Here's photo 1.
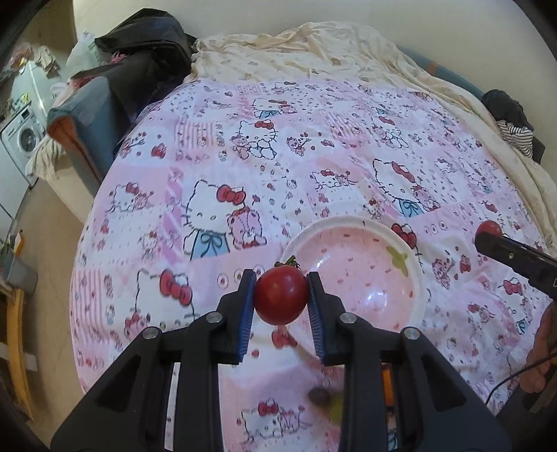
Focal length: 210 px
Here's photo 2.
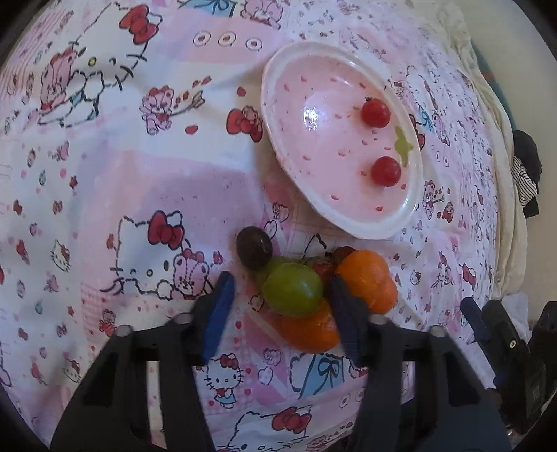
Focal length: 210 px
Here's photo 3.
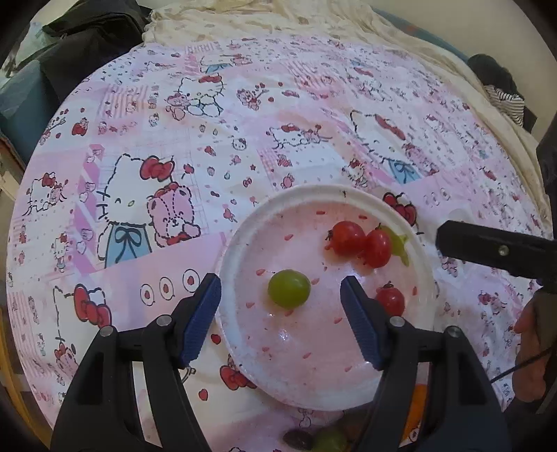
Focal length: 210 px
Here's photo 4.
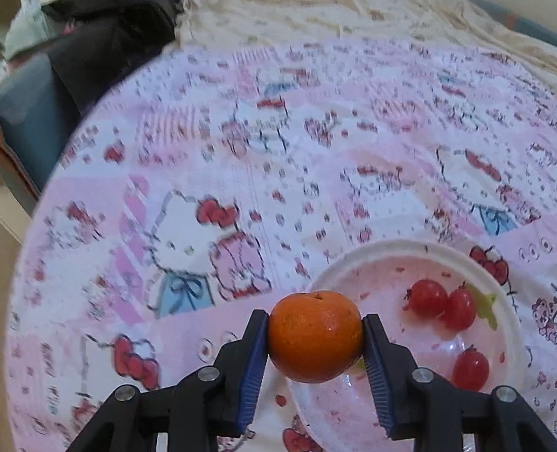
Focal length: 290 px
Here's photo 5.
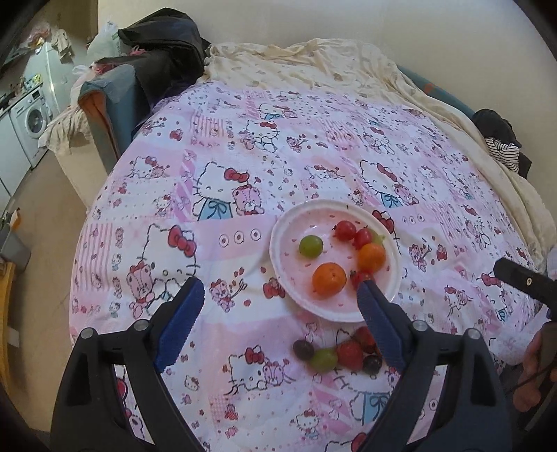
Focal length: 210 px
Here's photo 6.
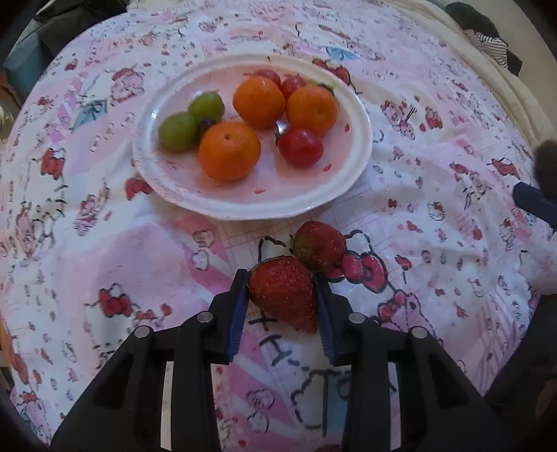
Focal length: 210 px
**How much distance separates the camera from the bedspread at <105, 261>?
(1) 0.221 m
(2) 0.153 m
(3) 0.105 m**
(3)

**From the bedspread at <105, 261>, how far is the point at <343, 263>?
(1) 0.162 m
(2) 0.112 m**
(1)

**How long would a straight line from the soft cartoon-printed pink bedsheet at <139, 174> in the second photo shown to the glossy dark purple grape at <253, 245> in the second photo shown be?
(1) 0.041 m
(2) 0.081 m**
(2)

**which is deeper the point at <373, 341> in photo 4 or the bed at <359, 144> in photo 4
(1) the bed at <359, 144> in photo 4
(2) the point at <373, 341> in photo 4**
(1)

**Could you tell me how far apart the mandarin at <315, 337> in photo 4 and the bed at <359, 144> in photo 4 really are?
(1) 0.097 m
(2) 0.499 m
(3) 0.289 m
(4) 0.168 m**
(3)

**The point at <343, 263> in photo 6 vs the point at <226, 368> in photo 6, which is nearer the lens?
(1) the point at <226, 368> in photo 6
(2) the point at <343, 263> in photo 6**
(1)

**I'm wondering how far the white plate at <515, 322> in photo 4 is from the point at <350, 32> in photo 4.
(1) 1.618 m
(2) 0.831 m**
(2)

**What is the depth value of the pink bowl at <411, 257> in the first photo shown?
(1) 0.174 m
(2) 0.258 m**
(2)

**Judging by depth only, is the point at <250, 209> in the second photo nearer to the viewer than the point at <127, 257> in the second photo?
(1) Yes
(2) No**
(2)

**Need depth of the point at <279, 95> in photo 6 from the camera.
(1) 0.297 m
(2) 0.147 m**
(2)

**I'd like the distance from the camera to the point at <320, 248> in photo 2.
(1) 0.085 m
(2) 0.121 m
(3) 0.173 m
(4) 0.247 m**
(3)

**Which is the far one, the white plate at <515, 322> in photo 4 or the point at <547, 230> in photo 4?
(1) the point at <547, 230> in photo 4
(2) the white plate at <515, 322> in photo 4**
(1)

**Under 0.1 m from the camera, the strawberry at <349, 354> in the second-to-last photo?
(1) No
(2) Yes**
(1)

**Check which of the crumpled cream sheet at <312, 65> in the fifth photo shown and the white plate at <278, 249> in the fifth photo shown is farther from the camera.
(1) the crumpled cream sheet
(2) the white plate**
(1)

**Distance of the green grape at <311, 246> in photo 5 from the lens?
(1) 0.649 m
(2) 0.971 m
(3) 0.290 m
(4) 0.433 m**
(3)

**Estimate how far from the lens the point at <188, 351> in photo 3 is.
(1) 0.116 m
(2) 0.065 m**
(2)

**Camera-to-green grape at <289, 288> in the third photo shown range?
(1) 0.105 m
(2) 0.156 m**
(2)

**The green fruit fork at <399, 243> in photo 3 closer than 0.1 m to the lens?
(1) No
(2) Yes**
(1)

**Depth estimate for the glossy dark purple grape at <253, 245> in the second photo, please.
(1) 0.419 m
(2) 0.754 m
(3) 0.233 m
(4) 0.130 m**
(4)

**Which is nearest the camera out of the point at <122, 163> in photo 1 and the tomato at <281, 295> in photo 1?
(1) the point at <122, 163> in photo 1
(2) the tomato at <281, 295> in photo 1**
(2)

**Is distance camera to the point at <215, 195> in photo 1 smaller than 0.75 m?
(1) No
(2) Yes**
(2)

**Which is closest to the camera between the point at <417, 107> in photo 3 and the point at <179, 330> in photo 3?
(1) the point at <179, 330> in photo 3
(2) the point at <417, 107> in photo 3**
(1)

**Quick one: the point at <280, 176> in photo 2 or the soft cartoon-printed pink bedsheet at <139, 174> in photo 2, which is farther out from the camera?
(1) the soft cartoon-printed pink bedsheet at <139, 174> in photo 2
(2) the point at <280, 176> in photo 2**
(2)

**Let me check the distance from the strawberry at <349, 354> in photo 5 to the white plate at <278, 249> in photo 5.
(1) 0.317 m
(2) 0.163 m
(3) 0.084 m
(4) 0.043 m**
(2)

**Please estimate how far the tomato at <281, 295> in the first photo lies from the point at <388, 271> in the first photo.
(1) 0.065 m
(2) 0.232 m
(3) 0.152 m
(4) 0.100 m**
(2)

